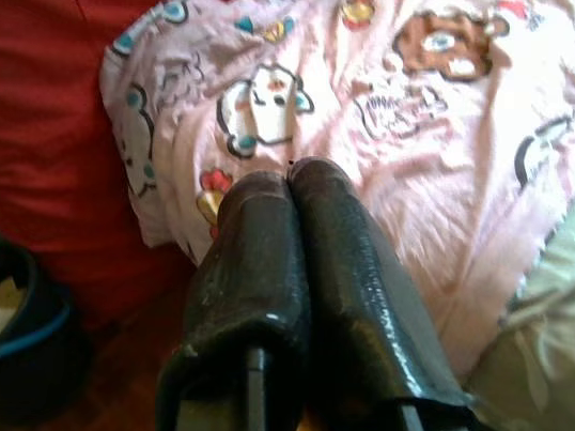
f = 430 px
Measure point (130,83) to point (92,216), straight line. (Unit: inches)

The distance from point (130,83) to point (92,216) is 11.0 in.

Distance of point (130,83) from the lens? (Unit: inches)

The estimated depth of point (130,83) from the camera is 28.2 in.

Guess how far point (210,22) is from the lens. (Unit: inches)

Seen from the camera, point (210,22) lies at a depth of 28.7 in.

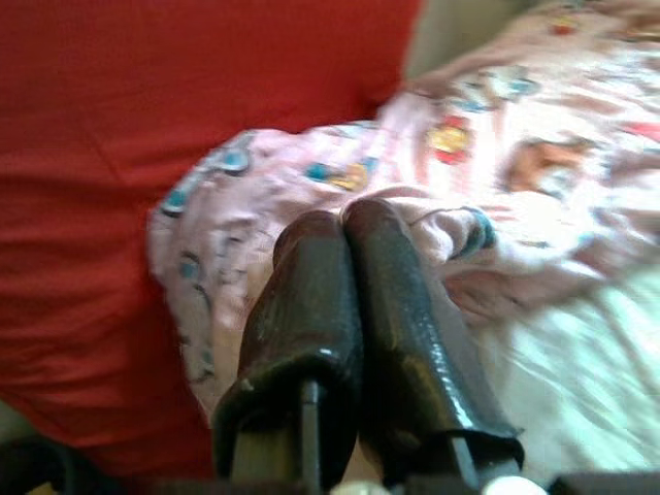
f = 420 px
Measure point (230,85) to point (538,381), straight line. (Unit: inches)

The distance from point (230,85) to point (538,381) is 20.3 in.

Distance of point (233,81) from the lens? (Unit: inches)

The estimated depth of point (233,81) from the camera is 22.4 in.

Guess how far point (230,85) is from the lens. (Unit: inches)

Seen from the camera, point (230,85) lies at a depth of 22.4 in.

